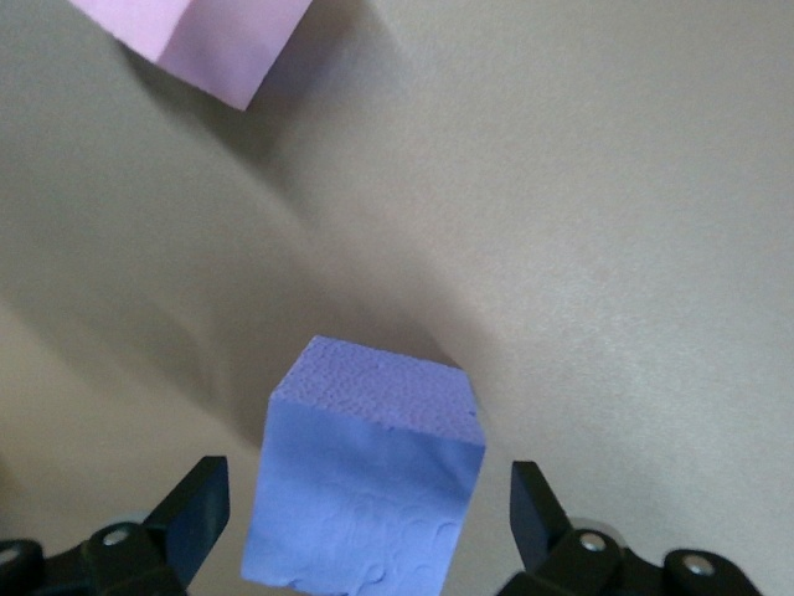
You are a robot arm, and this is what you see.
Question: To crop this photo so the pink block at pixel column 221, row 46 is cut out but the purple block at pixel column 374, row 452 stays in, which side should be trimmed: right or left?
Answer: left

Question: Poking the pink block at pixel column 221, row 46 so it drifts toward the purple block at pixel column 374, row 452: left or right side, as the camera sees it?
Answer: left

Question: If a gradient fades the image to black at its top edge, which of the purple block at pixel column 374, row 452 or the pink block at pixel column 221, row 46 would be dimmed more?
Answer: the pink block

